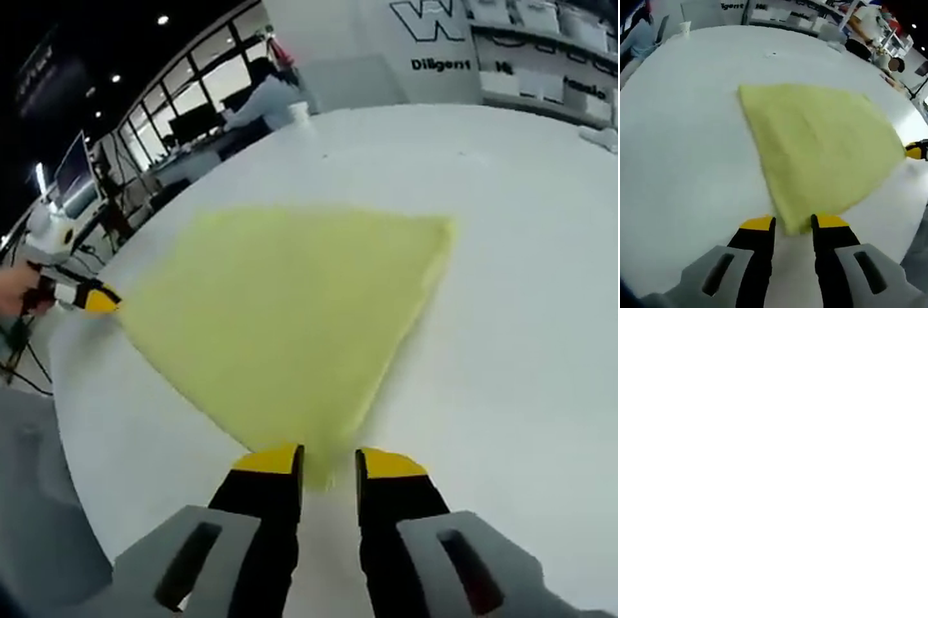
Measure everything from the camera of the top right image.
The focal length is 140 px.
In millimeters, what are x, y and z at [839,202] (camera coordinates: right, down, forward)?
(78, 58, 144)

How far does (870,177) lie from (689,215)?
247mm

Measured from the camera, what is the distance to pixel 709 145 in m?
0.14

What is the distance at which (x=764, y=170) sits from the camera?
0.478 feet

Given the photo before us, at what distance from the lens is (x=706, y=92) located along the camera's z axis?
185mm

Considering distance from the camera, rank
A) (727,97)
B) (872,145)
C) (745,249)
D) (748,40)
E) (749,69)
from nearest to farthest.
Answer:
(745,249) < (727,97) < (872,145) < (749,69) < (748,40)

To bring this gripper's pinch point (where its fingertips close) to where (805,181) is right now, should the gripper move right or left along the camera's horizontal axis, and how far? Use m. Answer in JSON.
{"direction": "right", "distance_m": 0.021}

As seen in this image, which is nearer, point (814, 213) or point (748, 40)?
point (814, 213)

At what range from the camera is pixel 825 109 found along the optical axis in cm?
22.2

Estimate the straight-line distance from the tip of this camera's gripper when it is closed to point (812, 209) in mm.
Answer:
29

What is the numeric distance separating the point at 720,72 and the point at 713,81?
0.127 ft

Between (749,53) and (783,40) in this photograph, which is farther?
(783,40)

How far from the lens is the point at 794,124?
18.5cm

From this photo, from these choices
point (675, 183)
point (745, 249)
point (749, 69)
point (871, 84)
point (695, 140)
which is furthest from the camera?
point (871, 84)

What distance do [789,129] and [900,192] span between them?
25.5cm

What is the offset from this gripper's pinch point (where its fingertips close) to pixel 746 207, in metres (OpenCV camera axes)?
(-0.041, 0.000, 0.000)

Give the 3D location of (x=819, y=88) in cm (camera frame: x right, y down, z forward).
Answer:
(9.6, -14.4, 26.0)

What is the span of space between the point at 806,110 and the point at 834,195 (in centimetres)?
13.6

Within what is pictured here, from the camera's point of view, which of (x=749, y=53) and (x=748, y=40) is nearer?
(x=749, y=53)

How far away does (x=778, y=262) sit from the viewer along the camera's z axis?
10.0 centimetres

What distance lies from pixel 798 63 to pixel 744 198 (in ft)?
1.19

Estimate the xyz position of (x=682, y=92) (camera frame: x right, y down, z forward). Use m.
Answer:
(-0.160, -0.102, 0.177)

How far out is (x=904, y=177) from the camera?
7.87 inches

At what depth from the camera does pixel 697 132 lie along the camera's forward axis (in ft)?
0.49

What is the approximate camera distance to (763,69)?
0.25m

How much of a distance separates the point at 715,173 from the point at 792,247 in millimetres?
107

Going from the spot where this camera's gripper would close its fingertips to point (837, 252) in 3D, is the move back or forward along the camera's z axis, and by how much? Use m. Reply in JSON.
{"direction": "back", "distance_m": 0.070}
